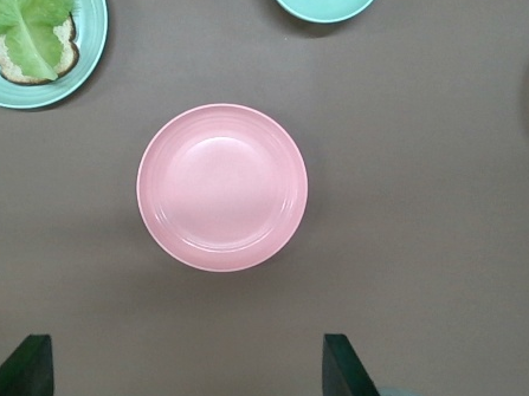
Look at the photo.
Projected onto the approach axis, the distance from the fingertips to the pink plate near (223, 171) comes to 15 in.
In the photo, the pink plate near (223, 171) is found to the right of the gripper.
